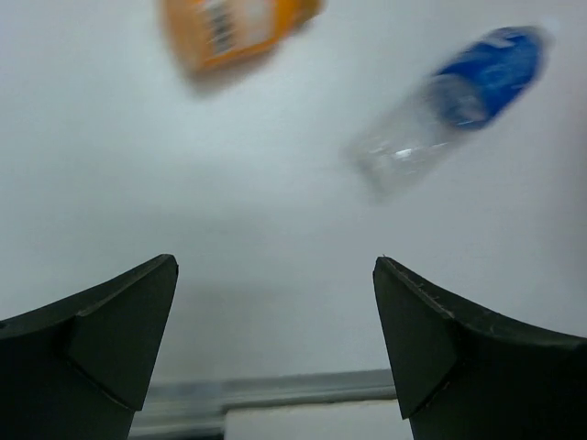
Point to an orange bottle, then give the depth in inches. (Use "not visible" if it's out of view.)
(234, 32), 9 inches
Please compute the straight-line distance between point (301, 37) and point (496, 95). In inches, please.
7 inches
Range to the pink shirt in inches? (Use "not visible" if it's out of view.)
not visible
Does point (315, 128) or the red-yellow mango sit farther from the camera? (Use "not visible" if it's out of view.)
not visible
camera to point (53, 195) distance pls
In inches, please.
11 inches
